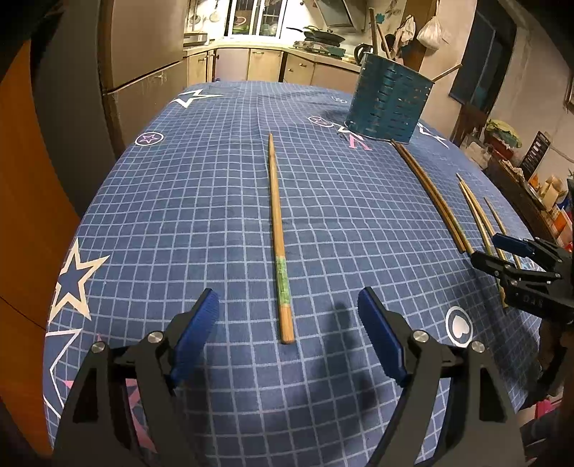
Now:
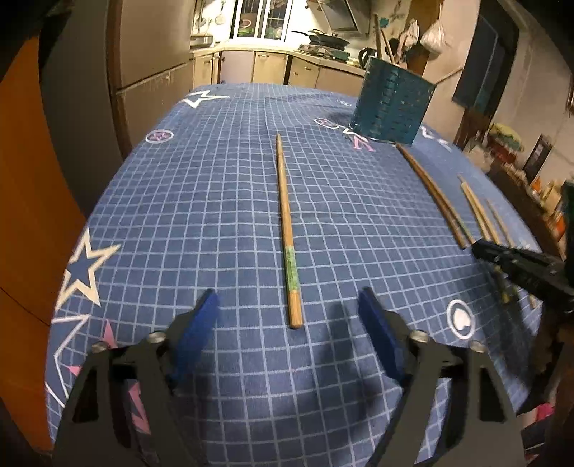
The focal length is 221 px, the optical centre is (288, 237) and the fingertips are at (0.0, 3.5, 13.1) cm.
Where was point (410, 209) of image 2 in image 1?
[407, 212]
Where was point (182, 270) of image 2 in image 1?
[170, 283]
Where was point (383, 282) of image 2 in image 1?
[379, 291]
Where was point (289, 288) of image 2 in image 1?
[280, 301]
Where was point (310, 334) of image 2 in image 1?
[302, 349]
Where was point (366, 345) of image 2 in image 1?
[360, 358]
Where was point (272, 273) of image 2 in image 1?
[262, 285]
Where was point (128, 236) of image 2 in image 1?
[117, 246]
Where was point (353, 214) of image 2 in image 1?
[348, 219]
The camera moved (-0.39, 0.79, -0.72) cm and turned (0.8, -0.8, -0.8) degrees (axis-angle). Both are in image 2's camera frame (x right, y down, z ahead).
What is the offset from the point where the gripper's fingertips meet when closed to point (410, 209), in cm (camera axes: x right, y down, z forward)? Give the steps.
Match in image 1: (407, 212)
Lens distortion: too large to triangulate
Depth by eye ~ 20.8 cm
Right of the camera ~ 12.9 cm
Down from the camera ~ -2.9 cm
Offset = (right, down, depth) - fingertips = (12.9, -2.9, 20.8) - (0.0, 3.5, 13.1) = (12.9, -6.4, 7.7) cm
Would the fingertips close on that exact spot? no
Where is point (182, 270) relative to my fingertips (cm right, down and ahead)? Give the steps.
Match in image 1: (170, 283)
Lens distortion: too large to triangulate
Depth by eye ~ 12.7 cm
Right of the camera ~ -6.7 cm
Down from the camera ~ 2.1 cm
Offset = (right, down, depth) - fingertips = (-6.7, 2.1, 12.7) - (0.0, 3.5, 13.1) = (-6.7, -1.4, -0.4) cm
Would the fingertips close on that exact spot? no
